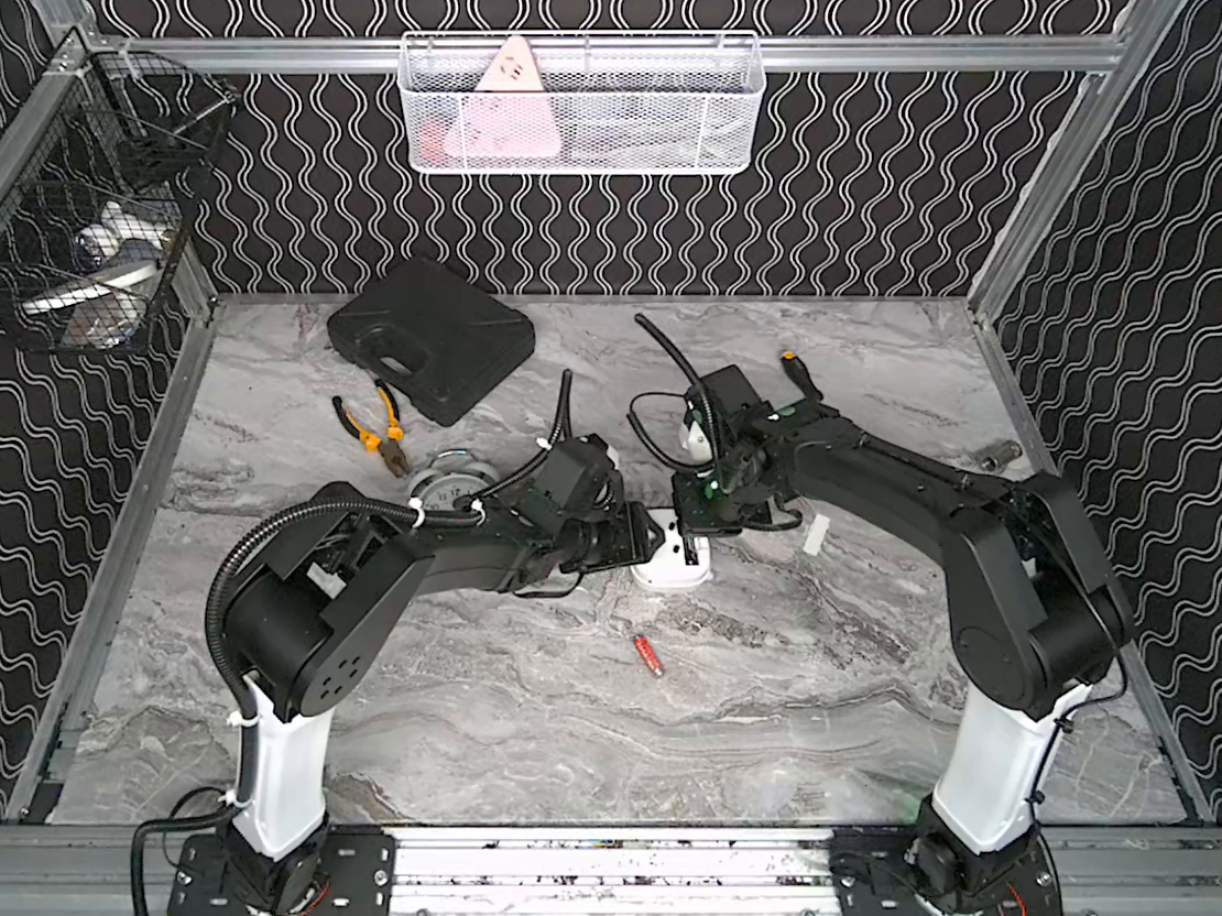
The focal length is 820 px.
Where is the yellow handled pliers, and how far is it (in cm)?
(390, 448), 105.5 cm
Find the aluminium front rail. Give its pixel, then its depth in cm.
(453, 884), 76.9 cm
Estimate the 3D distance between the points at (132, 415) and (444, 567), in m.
0.691
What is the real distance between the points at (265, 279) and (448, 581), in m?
0.787
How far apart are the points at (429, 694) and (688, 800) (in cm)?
28.3
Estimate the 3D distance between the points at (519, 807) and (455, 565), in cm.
34.0
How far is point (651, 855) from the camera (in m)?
0.774
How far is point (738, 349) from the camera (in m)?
1.174
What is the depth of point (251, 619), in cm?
51.9
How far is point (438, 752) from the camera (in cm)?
83.6
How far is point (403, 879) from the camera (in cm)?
77.6
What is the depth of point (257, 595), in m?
0.526
